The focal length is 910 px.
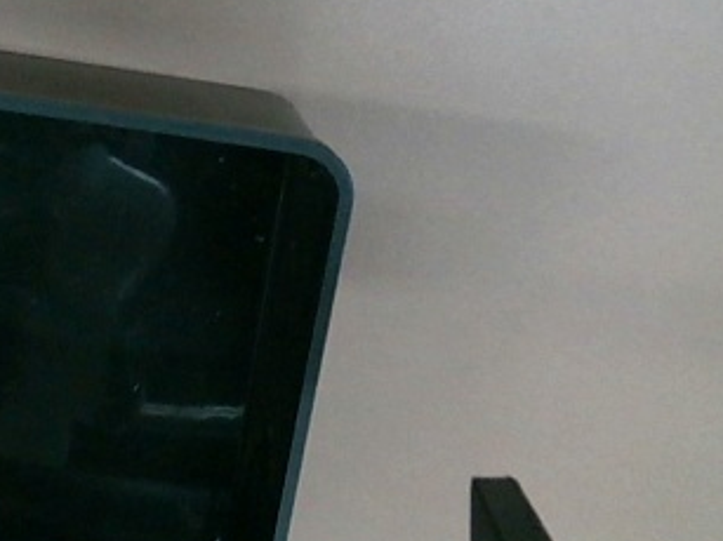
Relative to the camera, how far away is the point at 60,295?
0.32 meters

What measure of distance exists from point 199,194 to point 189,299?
1.59 inches

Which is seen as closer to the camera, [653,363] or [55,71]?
[55,71]

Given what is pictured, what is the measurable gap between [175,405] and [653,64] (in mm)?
211

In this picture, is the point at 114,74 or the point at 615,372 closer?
the point at 114,74

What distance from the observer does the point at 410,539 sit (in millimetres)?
385

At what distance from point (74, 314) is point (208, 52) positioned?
10.6 cm

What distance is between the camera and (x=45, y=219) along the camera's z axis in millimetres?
311

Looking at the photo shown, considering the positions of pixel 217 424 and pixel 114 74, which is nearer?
pixel 114 74

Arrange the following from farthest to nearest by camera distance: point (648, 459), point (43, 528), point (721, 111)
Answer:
point (648, 459) > point (43, 528) > point (721, 111)

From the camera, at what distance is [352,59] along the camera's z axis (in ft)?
1.02

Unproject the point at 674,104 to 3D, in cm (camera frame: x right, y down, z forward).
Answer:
(10.9, -5.9, 32.8)

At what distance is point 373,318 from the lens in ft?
1.14

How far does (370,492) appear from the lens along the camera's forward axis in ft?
1.23

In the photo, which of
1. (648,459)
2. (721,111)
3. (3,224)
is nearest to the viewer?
(3,224)

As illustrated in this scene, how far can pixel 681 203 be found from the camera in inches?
13.48

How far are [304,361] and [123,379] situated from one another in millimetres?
134

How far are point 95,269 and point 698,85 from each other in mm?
222

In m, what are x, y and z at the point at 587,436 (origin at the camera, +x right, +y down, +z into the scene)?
(0.086, 0.063, 0.375)

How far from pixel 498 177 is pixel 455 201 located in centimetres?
1.7

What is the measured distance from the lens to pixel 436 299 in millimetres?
348

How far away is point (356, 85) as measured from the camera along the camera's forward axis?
0.32 m

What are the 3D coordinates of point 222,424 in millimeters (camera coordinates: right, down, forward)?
(-53, 57, 348)
